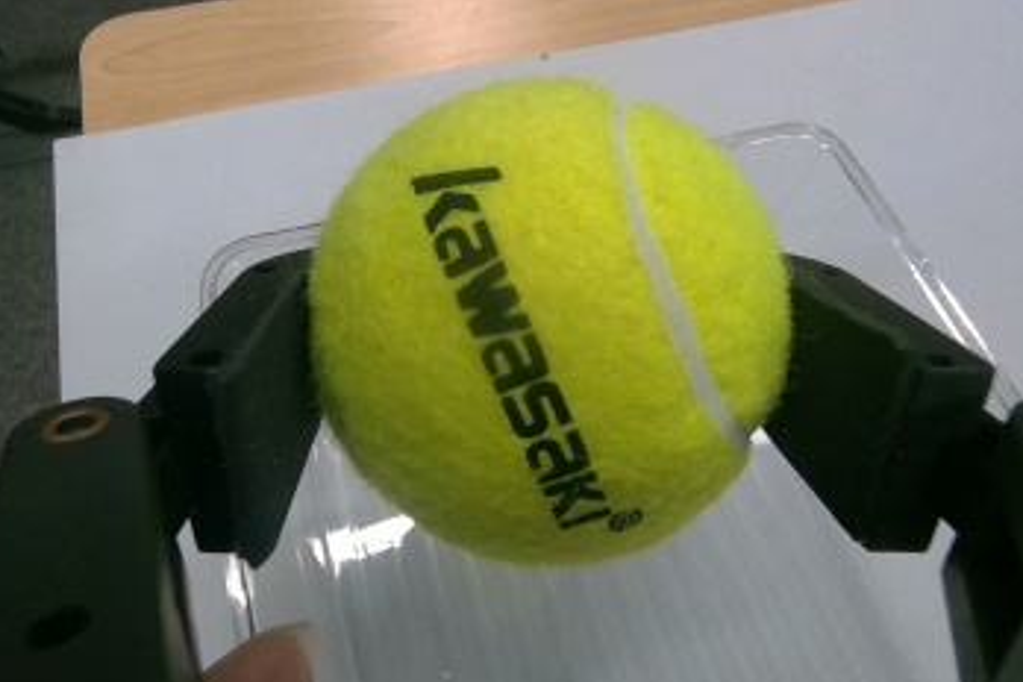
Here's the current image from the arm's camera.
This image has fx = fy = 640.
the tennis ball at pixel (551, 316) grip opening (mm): 66
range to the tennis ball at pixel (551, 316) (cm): 8
